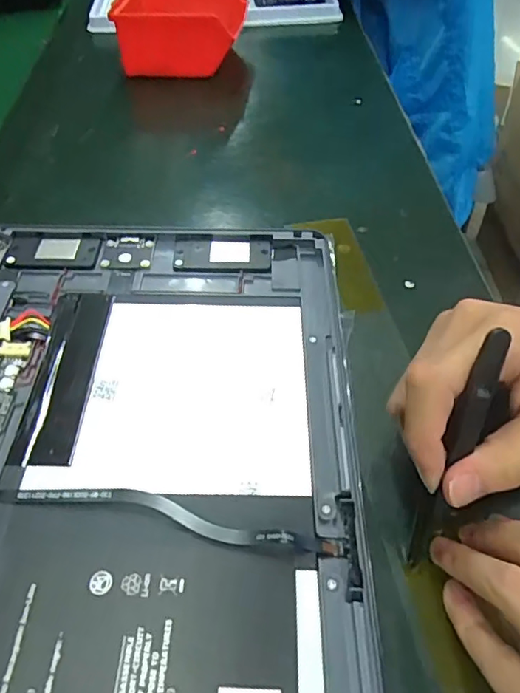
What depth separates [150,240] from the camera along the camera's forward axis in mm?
221

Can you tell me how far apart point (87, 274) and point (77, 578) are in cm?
11.6

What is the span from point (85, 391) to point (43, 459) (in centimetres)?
2.5

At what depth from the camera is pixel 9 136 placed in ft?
1.55

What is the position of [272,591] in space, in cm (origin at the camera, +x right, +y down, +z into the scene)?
(0.3, 6.2, 13.8)

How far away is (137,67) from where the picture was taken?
558 mm

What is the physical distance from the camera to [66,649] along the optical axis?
12.9 cm

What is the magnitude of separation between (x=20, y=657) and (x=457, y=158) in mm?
865

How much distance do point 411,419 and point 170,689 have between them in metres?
0.13

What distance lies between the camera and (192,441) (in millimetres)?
164

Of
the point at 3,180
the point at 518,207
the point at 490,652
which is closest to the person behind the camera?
the point at 490,652

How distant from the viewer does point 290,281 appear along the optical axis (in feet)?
0.68

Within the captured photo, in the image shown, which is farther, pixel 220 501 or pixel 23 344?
pixel 23 344

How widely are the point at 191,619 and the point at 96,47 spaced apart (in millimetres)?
721

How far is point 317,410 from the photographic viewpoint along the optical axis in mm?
170

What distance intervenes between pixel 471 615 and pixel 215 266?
0.17m

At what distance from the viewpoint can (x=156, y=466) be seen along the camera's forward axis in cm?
15.7

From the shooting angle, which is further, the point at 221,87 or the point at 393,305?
the point at 221,87

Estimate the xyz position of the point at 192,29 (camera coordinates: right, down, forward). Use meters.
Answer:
(-0.071, -0.330, 0.523)

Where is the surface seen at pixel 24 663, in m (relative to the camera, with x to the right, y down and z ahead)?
(-0.055, 0.073, 0.127)

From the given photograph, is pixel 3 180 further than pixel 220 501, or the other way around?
pixel 3 180

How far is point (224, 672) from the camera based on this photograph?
0.417 feet

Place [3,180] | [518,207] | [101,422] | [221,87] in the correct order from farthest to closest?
[518,207] > [221,87] > [3,180] > [101,422]
